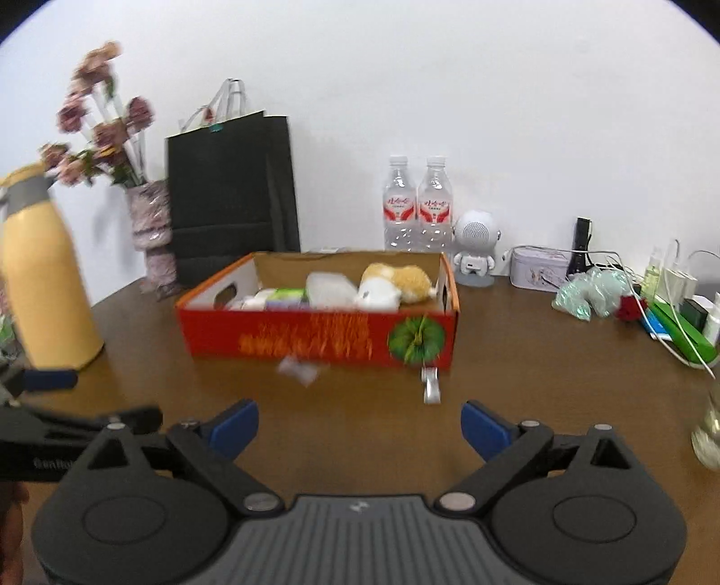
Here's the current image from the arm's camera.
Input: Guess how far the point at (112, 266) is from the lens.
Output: The camera is 79.1 cm from the point at (112, 266).
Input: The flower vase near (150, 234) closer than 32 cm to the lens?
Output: nope
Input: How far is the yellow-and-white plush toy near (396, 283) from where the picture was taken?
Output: The camera is 46.1 cm from the yellow-and-white plush toy near (396, 283).
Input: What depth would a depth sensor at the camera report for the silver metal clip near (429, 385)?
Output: The camera is 31.6 cm from the silver metal clip near (429, 385).
